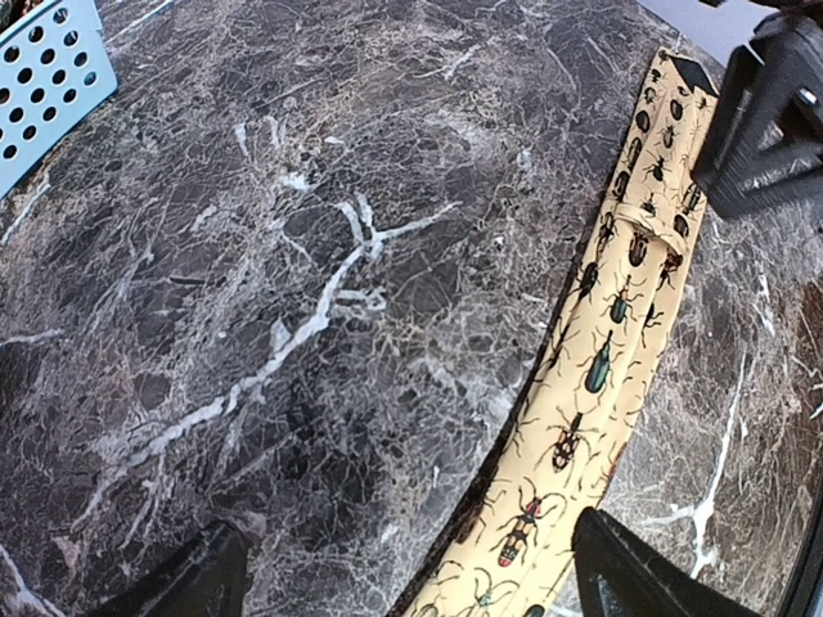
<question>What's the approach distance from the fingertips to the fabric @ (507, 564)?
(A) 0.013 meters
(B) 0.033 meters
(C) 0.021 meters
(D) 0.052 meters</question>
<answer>B</answer>
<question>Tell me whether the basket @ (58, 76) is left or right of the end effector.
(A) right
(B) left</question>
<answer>B</answer>
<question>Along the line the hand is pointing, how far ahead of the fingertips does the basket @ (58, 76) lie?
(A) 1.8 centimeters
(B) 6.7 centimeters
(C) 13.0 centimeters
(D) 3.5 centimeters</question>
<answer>C</answer>
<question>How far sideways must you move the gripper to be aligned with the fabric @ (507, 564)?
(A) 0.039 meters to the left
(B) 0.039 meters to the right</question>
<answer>B</answer>
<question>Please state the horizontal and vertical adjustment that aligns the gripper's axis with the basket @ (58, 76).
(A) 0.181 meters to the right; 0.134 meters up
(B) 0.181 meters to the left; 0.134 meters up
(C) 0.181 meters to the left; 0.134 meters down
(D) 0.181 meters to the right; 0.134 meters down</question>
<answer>B</answer>
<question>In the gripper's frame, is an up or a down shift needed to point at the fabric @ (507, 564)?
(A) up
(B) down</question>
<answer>B</answer>
